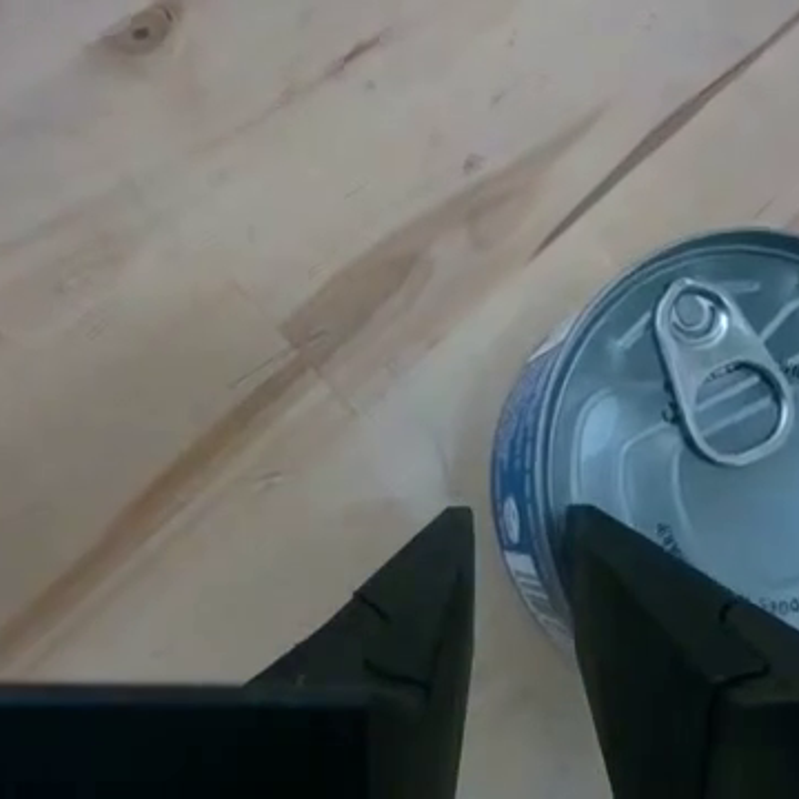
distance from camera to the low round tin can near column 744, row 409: 4.8 inches
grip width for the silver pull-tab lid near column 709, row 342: 0.7 inches
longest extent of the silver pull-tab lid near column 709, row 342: 1.3 inches
